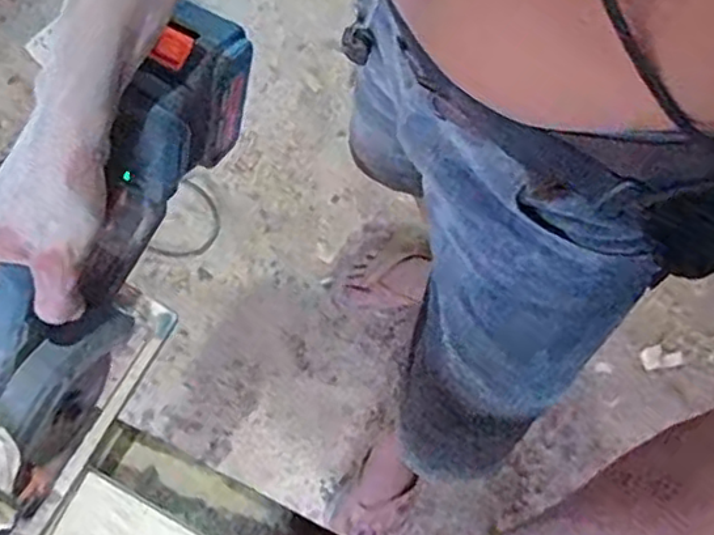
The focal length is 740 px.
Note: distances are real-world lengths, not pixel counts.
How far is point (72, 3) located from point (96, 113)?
0.200 feet

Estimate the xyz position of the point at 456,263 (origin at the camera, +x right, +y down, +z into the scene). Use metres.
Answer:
(0.081, -0.005, 0.633)

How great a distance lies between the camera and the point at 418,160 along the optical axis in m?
0.596

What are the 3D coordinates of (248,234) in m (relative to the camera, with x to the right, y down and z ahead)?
(-0.214, -0.065, 1.415)

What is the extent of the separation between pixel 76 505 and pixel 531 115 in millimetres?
430

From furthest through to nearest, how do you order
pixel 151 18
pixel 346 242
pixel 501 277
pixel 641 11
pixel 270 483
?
pixel 346 242 → pixel 270 483 → pixel 501 277 → pixel 151 18 → pixel 641 11

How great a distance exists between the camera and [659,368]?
1387 mm

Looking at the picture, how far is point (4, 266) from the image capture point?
0.435 m

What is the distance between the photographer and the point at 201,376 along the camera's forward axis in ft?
4.319

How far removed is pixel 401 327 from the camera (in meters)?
1.384

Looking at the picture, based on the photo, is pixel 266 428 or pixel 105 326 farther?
pixel 266 428

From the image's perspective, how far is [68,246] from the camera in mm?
418

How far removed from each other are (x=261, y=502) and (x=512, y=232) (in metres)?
0.314

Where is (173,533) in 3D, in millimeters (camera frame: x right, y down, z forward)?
(-139, 198, 555)

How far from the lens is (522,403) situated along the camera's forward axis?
0.673 metres

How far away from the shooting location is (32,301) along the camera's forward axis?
0.448m

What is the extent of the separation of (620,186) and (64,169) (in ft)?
1.109

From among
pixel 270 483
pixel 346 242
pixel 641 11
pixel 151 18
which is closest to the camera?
pixel 641 11

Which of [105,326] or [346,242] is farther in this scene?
[346,242]

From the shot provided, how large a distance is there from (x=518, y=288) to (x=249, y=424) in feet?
2.755

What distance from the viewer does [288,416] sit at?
132.7cm

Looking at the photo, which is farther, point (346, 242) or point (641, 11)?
point (346, 242)

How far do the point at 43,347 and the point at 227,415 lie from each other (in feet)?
2.803
